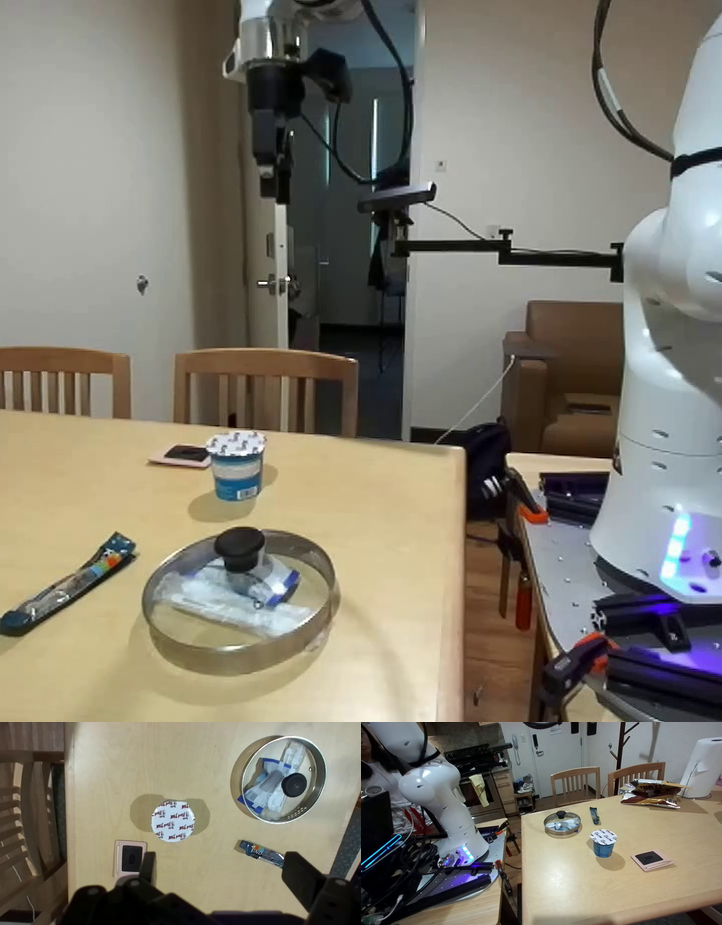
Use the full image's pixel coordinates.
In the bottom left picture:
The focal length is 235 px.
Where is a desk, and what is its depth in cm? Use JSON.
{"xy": [111, 769], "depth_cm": 55.8}
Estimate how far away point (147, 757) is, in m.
0.552
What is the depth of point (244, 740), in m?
0.552
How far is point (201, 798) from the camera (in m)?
0.590
